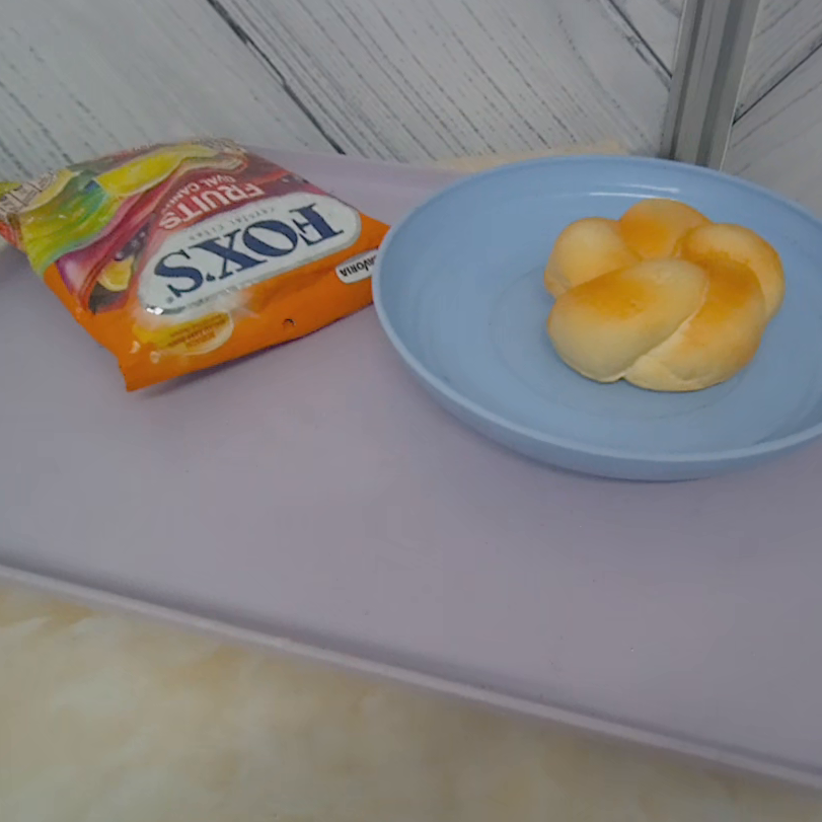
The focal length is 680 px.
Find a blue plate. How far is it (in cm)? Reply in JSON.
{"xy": [461, 330], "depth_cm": 25.5}
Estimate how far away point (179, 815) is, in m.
0.161
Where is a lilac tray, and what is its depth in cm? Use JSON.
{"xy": [377, 573], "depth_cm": 19.6}
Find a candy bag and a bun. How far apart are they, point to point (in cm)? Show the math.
Candy bag: pixel (198, 267), depth ~ 24.1 cm
Bun: pixel (667, 288), depth ~ 22.6 cm
Difference in the image plane ~ 16.3 cm
Depth difference = 24.1 - 22.6 = 1.5 cm
Straight-line distance = sqrt(difference in the image plane**2 + depth difference**2) = sqrt(16.3**2 + 1.5**2) = 16.4 cm
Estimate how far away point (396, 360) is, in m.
0.255
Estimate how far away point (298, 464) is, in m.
0.221
